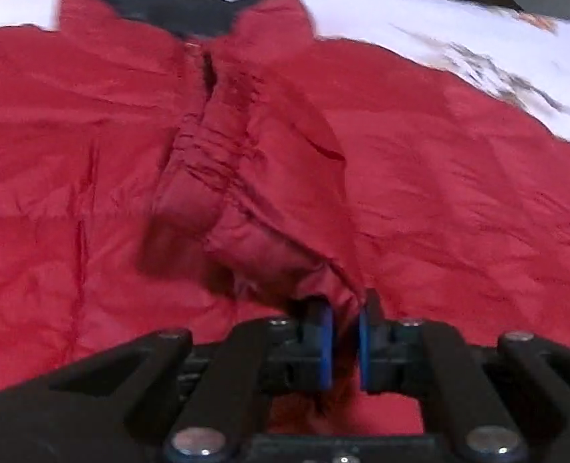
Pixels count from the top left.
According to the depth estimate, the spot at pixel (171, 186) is 158 millimetres from the camera.
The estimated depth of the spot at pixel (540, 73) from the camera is 427 millimetres.
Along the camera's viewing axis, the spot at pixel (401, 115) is 288 millimetres out.
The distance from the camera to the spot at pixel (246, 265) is 144 millimetres.
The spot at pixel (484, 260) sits 224 millimetres from the camera.
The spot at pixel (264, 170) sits 155 millimetres from the camera.
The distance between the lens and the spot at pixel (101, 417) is 71 millimetres.
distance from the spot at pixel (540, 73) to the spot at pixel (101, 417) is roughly 488 millimetres
